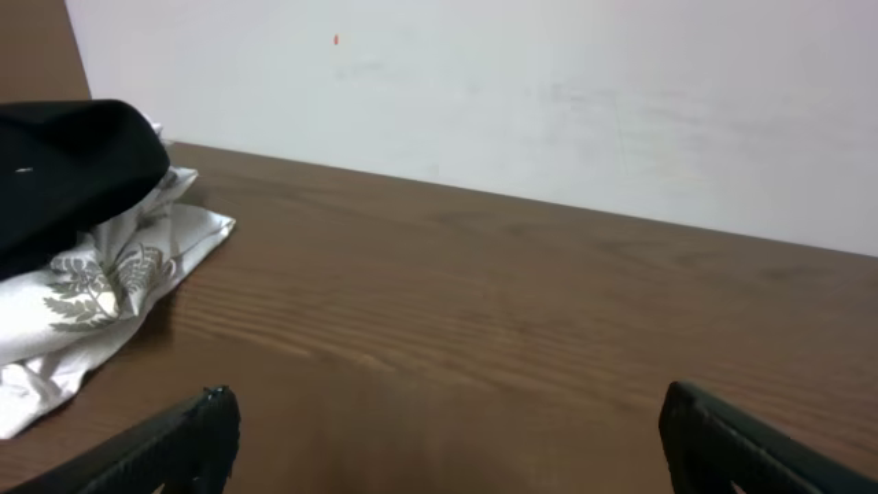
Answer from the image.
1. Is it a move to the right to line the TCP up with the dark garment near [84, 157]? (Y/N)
N
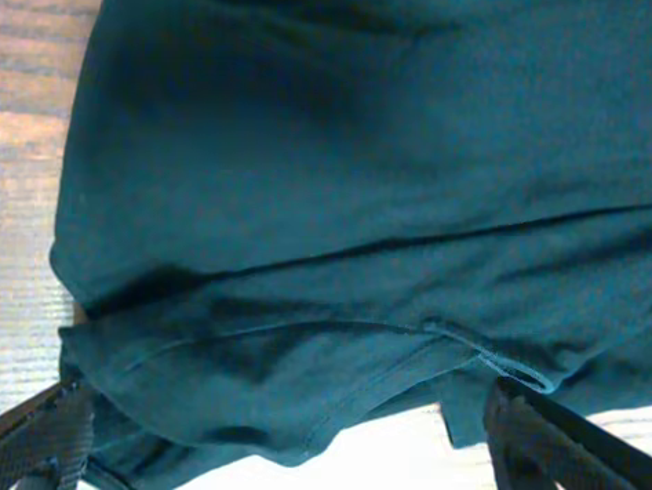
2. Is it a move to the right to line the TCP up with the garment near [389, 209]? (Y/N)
Y
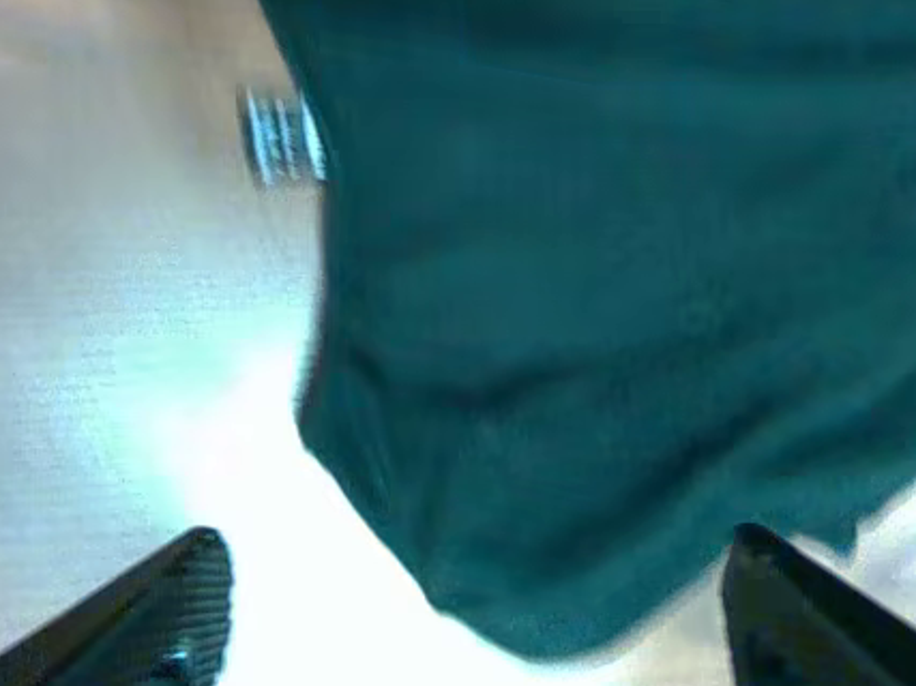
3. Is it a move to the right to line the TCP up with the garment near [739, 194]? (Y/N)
Y
